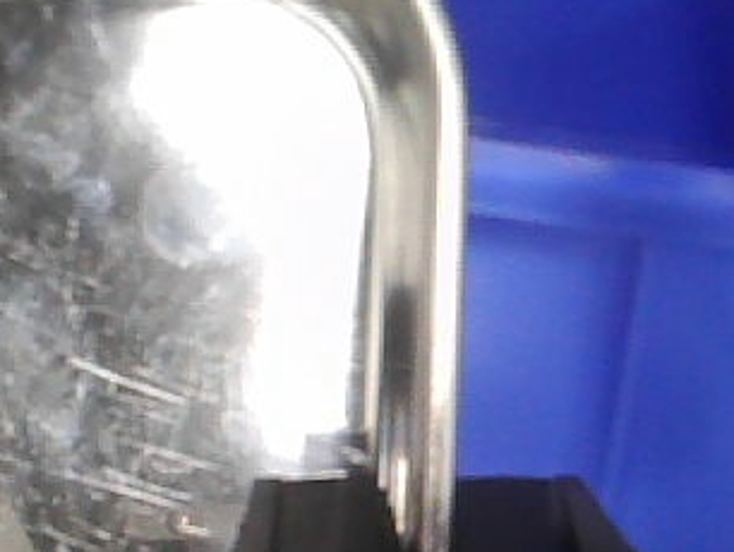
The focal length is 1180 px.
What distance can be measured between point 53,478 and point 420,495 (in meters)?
0.071

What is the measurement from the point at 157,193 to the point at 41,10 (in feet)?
0.098

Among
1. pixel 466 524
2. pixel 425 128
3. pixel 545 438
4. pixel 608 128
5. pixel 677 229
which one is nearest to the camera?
pixel 466 524

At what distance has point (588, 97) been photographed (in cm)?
64.5

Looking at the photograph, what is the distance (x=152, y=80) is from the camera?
6.39 inches

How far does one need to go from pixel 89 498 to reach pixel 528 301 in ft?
0.670

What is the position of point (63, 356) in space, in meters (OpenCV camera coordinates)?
(-0.042, 0.011, 0.166)

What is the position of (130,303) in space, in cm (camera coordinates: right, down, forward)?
(-3.3, 0.4, 16.5)

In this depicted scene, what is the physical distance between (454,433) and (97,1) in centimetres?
8.3

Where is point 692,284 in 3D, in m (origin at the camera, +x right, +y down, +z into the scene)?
(0.092, 0.002, 0.334)

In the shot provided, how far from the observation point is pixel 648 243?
0.327 meters

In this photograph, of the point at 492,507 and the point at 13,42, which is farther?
the point at 13,42

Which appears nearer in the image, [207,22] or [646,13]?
[207,22]

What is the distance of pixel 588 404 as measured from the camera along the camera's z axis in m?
0.367

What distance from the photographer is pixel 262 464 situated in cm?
16.1

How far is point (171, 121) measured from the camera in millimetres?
162

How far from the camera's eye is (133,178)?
6.46 inches

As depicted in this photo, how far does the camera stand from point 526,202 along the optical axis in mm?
320

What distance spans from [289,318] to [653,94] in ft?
1.631

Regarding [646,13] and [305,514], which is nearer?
[305,514]

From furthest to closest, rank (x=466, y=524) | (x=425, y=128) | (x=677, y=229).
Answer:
(x=677, y=229)
(x=425, y=128)
(x=466, y=524)

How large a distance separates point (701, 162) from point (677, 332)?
297mm

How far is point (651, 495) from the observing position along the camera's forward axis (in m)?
0.387
